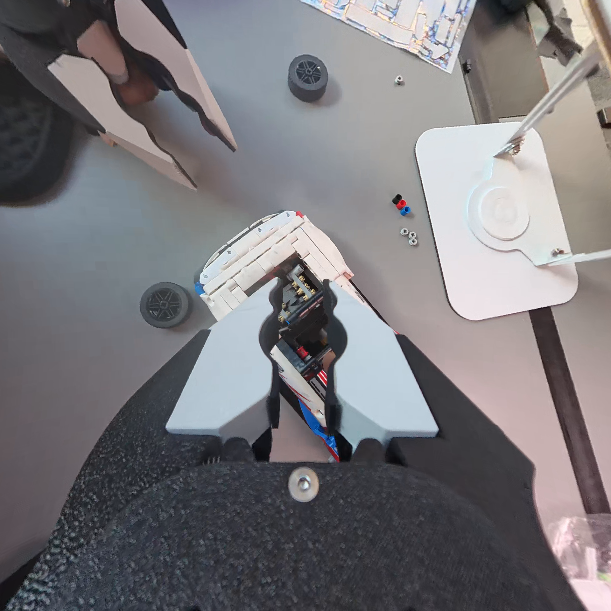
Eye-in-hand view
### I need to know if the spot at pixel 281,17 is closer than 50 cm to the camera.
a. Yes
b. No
a.

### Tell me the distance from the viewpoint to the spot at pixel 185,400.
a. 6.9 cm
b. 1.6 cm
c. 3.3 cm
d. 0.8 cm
a.

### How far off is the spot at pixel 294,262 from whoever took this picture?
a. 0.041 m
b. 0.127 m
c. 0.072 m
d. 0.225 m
d.

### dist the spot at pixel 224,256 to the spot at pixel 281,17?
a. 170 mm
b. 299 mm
b.

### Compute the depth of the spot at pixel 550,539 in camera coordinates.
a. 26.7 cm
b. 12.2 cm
a.

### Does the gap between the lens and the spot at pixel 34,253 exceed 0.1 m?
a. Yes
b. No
a.

